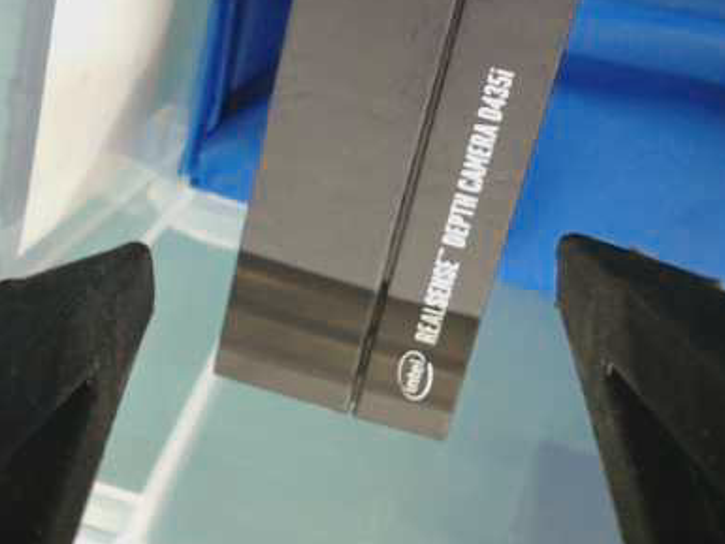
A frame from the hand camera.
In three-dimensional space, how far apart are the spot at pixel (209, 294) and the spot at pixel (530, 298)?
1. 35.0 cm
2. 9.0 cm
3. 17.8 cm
2
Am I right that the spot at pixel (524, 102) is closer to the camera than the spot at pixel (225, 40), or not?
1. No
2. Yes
2
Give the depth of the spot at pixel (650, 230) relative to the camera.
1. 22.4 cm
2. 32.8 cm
2
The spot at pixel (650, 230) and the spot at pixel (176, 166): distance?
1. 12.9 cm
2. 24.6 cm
1
